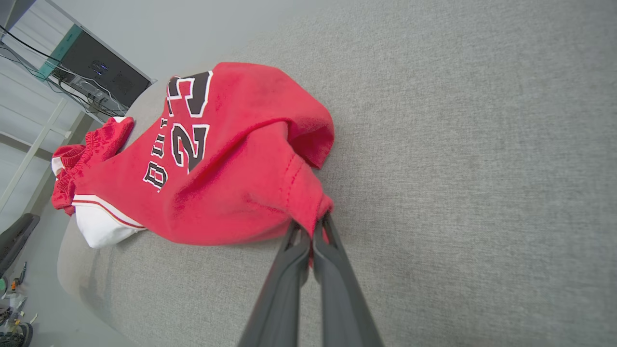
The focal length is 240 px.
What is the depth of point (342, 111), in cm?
20.3
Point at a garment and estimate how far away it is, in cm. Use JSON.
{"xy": [210, 182], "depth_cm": 14.9}
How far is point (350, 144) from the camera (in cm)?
18.4
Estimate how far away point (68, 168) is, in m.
0.40
